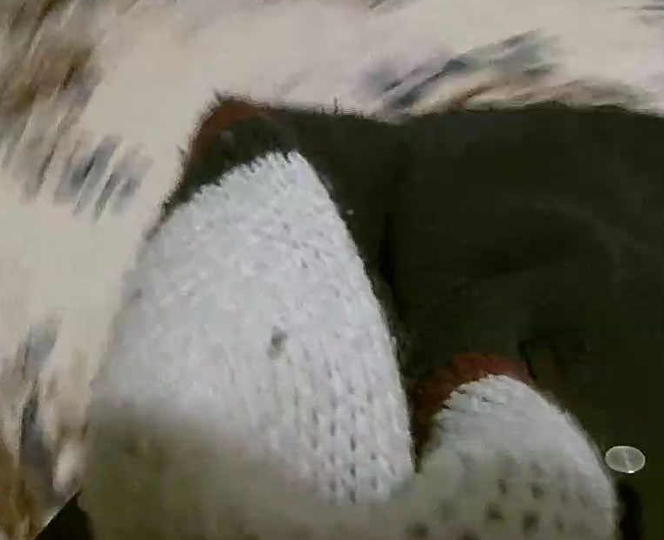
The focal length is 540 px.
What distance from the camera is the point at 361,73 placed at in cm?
42.1

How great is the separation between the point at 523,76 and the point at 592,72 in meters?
0.062

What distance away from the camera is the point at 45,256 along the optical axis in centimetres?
36.5

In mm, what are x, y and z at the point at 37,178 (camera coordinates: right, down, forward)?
(-264, -71, 419)

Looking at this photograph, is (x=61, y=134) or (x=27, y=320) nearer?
(x=27, y=320)

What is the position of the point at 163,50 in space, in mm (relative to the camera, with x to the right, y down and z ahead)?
(-181, -217, 501)

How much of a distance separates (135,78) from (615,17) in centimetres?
47.7

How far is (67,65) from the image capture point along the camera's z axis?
1.729 ft

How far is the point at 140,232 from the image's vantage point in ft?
1.180

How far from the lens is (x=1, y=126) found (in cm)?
48.4

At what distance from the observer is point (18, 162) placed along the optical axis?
440 mm

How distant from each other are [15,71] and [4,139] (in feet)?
0.497

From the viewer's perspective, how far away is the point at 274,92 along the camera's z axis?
16.72 inches

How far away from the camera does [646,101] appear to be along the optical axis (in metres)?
0.353

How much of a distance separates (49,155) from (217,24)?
21.8 cm

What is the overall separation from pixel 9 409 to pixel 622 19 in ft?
2.003

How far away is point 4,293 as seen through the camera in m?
0.351

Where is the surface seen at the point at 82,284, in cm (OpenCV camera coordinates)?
(-17.4, 1.3, 34.4)

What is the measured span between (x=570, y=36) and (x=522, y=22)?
0.048 metres
